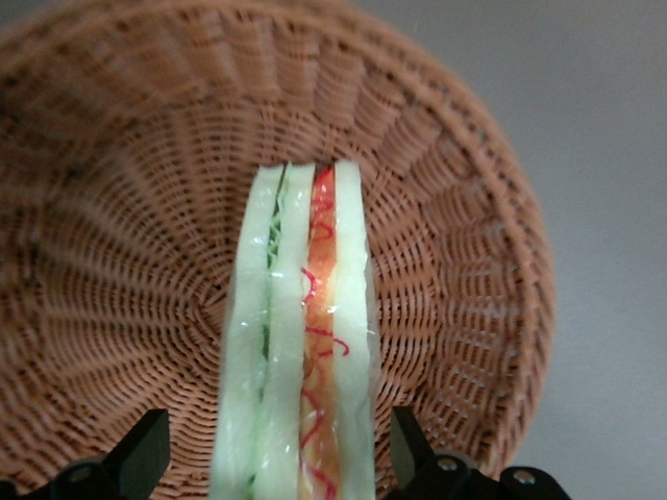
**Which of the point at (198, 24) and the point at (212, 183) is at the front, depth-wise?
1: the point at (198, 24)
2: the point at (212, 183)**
1

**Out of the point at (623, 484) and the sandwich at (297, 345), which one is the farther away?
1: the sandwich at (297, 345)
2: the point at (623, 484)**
2

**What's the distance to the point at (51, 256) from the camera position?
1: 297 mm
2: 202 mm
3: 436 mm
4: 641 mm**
2

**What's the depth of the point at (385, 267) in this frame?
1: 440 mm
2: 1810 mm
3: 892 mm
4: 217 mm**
4

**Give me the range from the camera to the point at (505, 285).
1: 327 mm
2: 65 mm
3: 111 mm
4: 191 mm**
4

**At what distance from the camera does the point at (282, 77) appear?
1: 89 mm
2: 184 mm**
2

